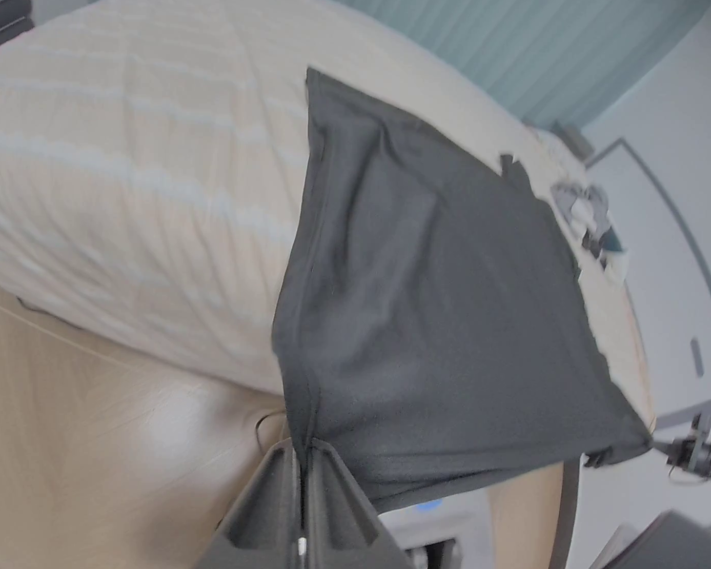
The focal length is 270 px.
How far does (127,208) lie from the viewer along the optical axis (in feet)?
0.43

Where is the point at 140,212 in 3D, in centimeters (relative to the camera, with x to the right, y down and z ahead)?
(-13.5, -5.0, 13.5)

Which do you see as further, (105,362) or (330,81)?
(105,362)

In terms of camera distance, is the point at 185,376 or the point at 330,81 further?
the point at 185,376

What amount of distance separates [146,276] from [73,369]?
0.43 metres

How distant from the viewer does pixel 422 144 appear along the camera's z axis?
1.024 ft

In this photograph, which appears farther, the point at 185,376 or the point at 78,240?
the point at 185,376

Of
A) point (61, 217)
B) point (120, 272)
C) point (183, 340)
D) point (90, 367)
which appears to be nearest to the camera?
point (61, 217)

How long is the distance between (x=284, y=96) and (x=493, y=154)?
0.48 meters

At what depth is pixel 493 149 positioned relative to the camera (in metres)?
0.55

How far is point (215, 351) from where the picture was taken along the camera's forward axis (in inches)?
10.49

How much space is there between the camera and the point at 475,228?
0.970 ft

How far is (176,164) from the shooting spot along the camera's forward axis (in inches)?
5.83

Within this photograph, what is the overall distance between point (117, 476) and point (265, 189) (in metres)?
0.55

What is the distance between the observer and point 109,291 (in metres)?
0.18

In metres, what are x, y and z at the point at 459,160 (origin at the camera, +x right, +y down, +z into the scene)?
(0.144, -0.168, 0.346)

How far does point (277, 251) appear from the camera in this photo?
0.17 metres

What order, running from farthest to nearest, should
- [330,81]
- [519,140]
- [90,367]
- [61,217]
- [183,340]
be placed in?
[519,140]
[90,367]
[330,81]
[183,340]
[61,217]

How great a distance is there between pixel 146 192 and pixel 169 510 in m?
0.54

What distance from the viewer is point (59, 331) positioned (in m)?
0.32

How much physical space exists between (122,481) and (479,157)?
2.899 feet

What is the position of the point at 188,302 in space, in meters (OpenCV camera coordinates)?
(-0.134, 0.013, 0.188)

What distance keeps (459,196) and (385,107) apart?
14.5 cm
